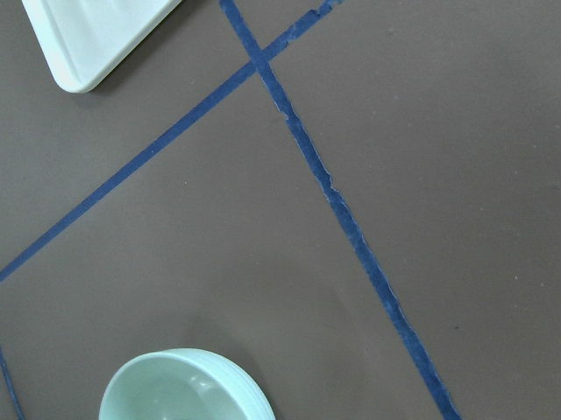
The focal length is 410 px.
For this image, is the camera closer to the point at (372, 34) or not, when compared with the point at (534, 253)?
A. No
B. Yes
A
For this image, is the camera closer to the point at (256, 38) or not, when compared with the point at (453, 204)?
A. Yes
B. No
B
distance from camera to the point at (505, 260)?
A. 22.3 centimeters
B. 36.1 centimeters
A
Quick one: depth of the point at (402, 371)?
A. 24.8 centimeters
B. 13.7 centimeters
A
What's the straight distance from the point at (523, 69) over to the point at (505, 260)?
A. 5.5 centimeters
B. 19.7 centimeters
C. 10.4 centimeters
D. 2.9 centimeters
C
Depth reading at the point at (523, 69)?
A. 21.7 centimeters
B. 42.9 centimeters
A
